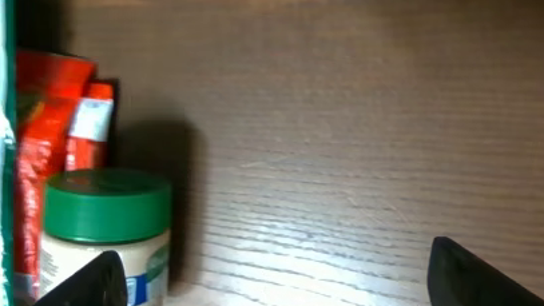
i need the depth for the spot at <213, 223>
Measure in centimetres. Answer: About 26.0cm.
What is the depth value of the spot at <114, 247> (centimetres)? Answer: About 21.0cm.
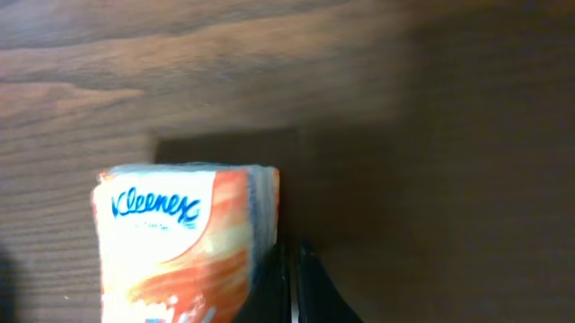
i need the depth for the spot at <248, 264>
Measure in centimetres. Answer: About 8.0cm.
What is the depth value of the spot at <239, 141> (centimetres)? Answer: About 10.7cm.
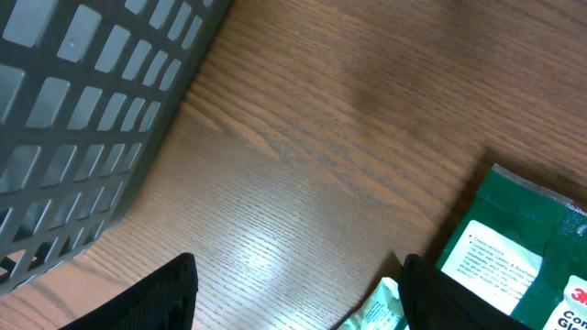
i need the depth for the spot at <66, 53>
Measure in centimetres. Answer: About 13.6cm.
What is the depth value of the spot at <412, 129> (centimetres)? Answer: About 25.5cm.
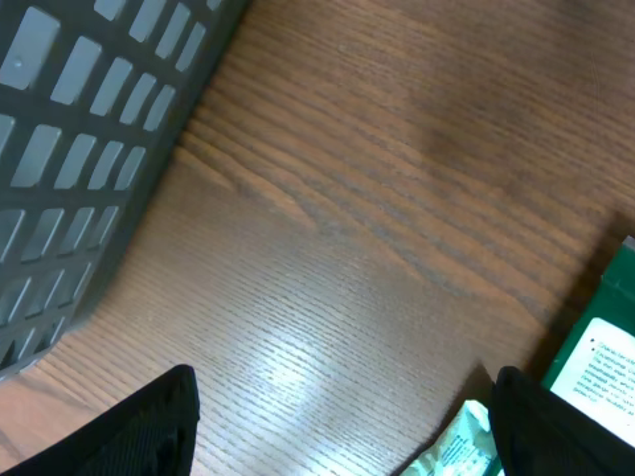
i need the depth for the spot at <447, 196>
Measure in centimetres. Answer: About 25.6cm.
What is the depth value of the spot at <50, 392> (centimetres)? Answer: About 31.8cm.
